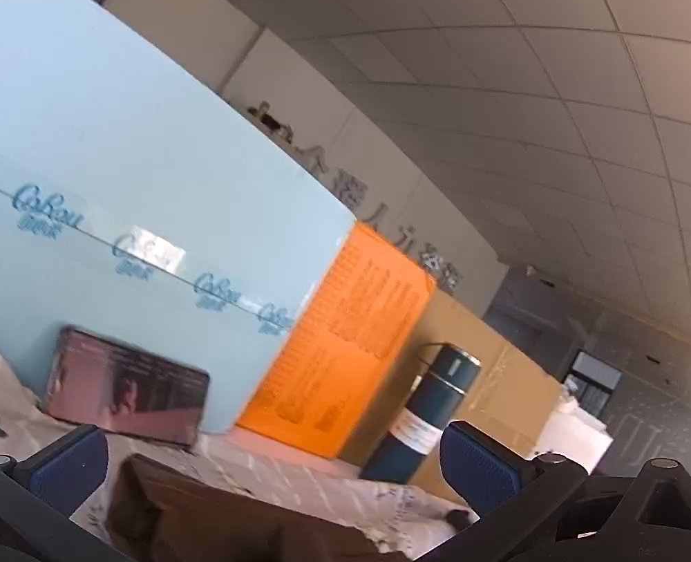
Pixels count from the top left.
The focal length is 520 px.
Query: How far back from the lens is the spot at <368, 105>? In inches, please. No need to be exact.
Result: 179 inches or so.
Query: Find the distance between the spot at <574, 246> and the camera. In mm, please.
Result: 4791 millimetres or so.
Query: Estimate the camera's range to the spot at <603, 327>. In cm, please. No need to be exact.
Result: Roughly 582 centimetres from the viewpoint.
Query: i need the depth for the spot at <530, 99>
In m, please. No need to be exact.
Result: Roughly 3.01 metres.
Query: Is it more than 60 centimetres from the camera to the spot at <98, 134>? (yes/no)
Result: No
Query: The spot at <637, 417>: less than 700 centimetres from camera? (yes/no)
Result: Yes
